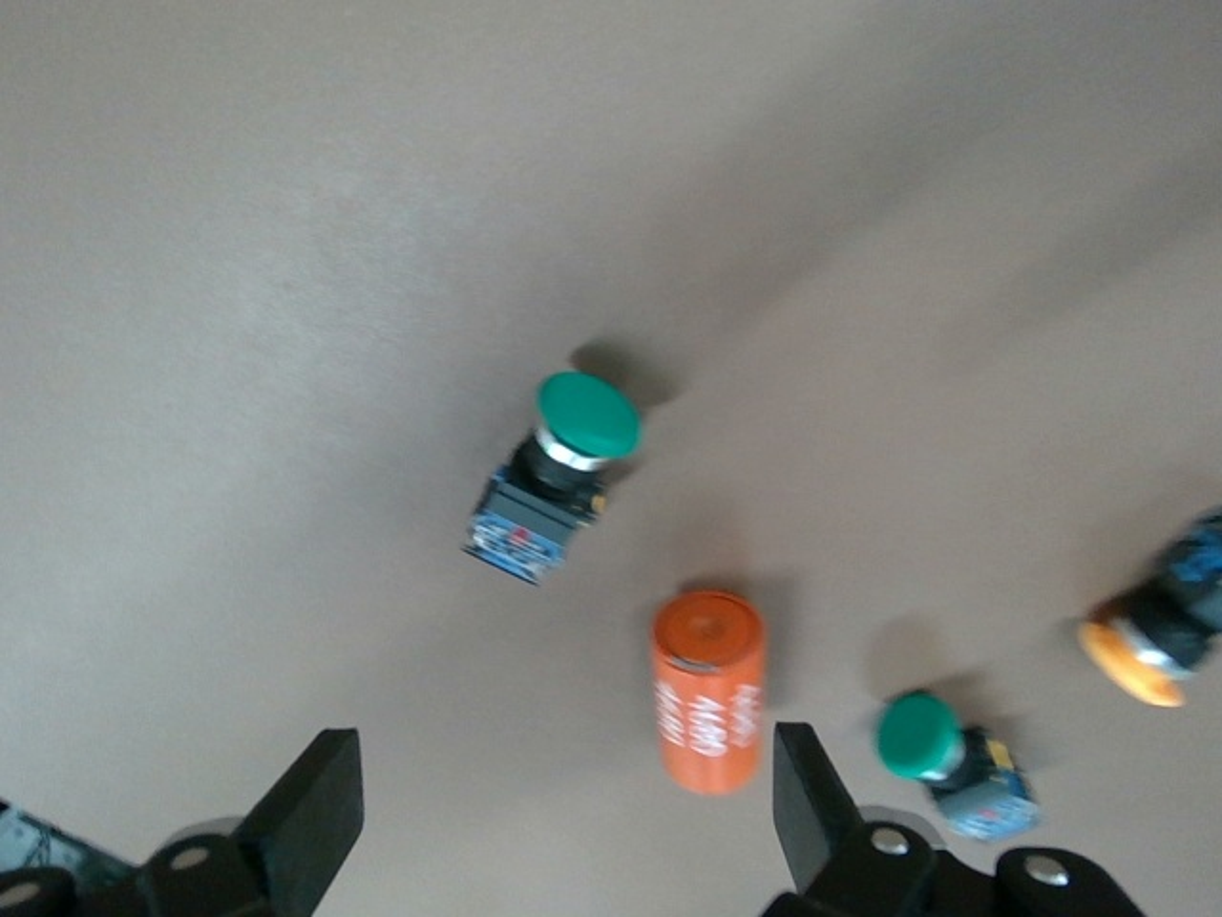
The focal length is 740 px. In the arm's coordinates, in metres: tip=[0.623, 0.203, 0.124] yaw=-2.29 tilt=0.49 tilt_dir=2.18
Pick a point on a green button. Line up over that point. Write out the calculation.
Green button: at (592, 419)
Where the gripper would land: (633, 435)
Gap right in the picture ≈ -0.011 m
Gap up in the picture ≈ 0.021 m
Picture right, in the arm's axes = (cos(yaw), sin(yaw)) = (cos(-2.29), sin(-2.29)) = (-0.659, -0.752)
Picture up, in the arm's axes = (-sin(yaw), cos(yaw)) = (0.752, -0.659)
Move = gap right × picture right + gap up × picture up = -0.011 × (-0.659, -0.752) + 0.021 × (0.752, -0.659) = (0.023, -0.006) m
New position = tip + move = (0.623, 0.203) + (0.023, -0.006) = (0.646, 0.197) m
Length of the move = √(0.023² + (-0.006)²) = 0.024 m
Lined up before moving (within 0.02 m)? 0.024 ≥ 0.02, so no
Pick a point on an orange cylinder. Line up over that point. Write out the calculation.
Orange cylinder: at (707, 635)
Where the gripper would land: (633, 435)
Gap right in the picture ≈ 0.031 m
Gap up in the picture ≈ -0.075 m
Picture right, in the arm's axes = (cos(yaw), sin(yaw)) = (cos(-2.29), sin(-2.29)) = (-0.659, -0.752)
Picture up, in the arm's axes = (-sin(yaw), cos(yaw)) = (0.752, -0.659)
Move = gap right × picture right + gap up × picture up = 0.031 × (-0.659, -0.752) + (-0.075) × (0.752, -0.659) = (-0.077, 0.026) m
New position = tip + move = (0.623, 0.203) + (-0.077, 0.026) = (0.546, 0.229) m
Length of the move = √((-0.077)² + 0.026²) = 0.081 m
Lined up before moving (within 0.02 m)? 0.081 ≥ 0.02, so no
